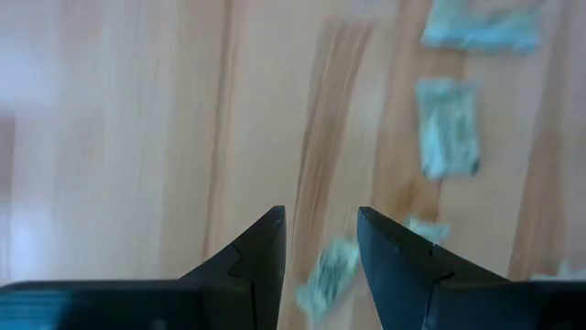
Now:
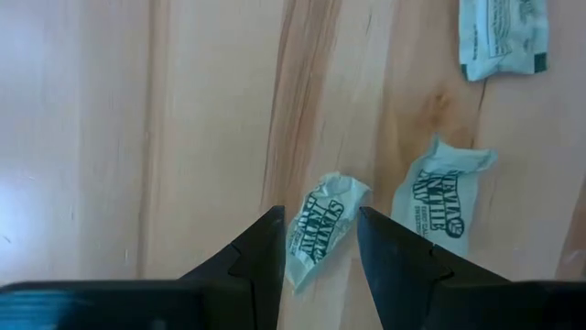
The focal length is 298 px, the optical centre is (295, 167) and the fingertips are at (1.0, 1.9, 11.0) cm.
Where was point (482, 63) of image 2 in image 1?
[436, 167]
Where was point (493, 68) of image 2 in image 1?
[444, 171]
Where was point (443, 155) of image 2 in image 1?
[415, 226]
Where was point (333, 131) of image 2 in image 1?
[340, 207]
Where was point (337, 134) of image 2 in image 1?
[342, 209]
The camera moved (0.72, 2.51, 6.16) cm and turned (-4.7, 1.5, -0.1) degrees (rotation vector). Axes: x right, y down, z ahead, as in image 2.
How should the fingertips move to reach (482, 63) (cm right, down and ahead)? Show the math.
Match in image 1: (436, 167)
Lens distortion: small
Corrected for the turn = (436, 167) rotated by (4.7, -1.5, 0.1) degrees = (427, 143)
Disparity in y = 143 - 63 = 80 px
Pixels from centre = 143 - 167 = -24 px
Depth = (focal length * move down - pixels from centre * move ahead) / disparity = (298 * 2.51 - (-24) * 6.16) / 80 = (747.98 - (-147.84)) / 80 = 895.82 / 80 = 11.2 cm
Right of the camera = (x - centre x) * depth / focal length = (482 - 295) * 11.2 / 298 = 7.0 cm
Down from the camera = (y - centre y) * depth / focal length = (63 - 167) * 11.2 / 298 = -3.9 cm
From the fingertips = (right, down, depth) - fingertips = (7.0, -3.9, 11.2) - (1.0, 1.9, 11.0) = (6.0, -5.8, 0.2) cm
Is that point where the fingertips would close? no
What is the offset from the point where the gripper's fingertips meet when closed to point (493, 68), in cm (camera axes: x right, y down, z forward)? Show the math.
Match in image 1: (444, 171)
Lens distortion: small
Corrected for the turn = (444, 171) rotated by (4.7, -1.5, 0.1) degrees = (435, 147)
Disparity in y = 147 - 68 = 79 px
Pixels from centre = 147 - 167 = -20 px
Depth = (focal length * move down - pixels from centre * move ahead) / disparity = (298 * 2.51 - (-20) * 6.16) / 79 = (747.98 - (-123.2)) / 79 = 871.18 / 79 = 11.0 cm
Right of the camera = (x - centre x) * depth / focal length = (493 - 295) * 11.0 / 298 = 7.3 cm
Down from the camera = (y - centre y) * depth / focal length = (68 - 167) * 11.0 / 298 = -3.7 cm
From the fingertips = (right, down, depth) - fingertips = (7.3, -3.7, 11.0) - (1.0, 1.9, 11.0) = (6.3, -5.6, 0.0) cm
Is that point where the fingertips would close? no
